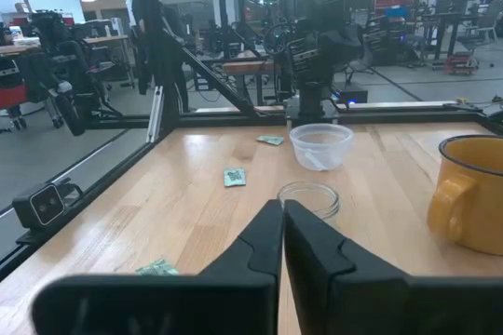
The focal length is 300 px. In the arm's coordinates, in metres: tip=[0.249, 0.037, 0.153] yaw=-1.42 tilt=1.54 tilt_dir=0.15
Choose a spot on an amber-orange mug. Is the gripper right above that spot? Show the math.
Amber-orange mug: pixel (490, 206)
Going straight down, the gripper lands: below the picture
Error right in the picture ≈ 0.204 m
Error up in the picture ≈ 0.148 m
Picture right, in the arm's axes = (cos(yaw), sin(yaw)) = (cos(-1.42), sin(-1.42)) = (0.150, -0.989)
Picture up, in the arm's axes = (-sin(yaw), cos(yaw)) = (0.989, 0.150)
Move = error right × picture right + error up × picture up = 0.204 × (0.150, -0.989) + 0.148 × (0.989, 0.150) = (0.177, -0.180) m
Goal = tip + move = (0.249, 0.037) + (0.177, -0.180) = (0.426, -0.143) m
Distance to move = √(0.177² + (-0.180)²) = 0.252 m
Lined up (within 0.02 m)? 0.252 ≥ 0.02, so no
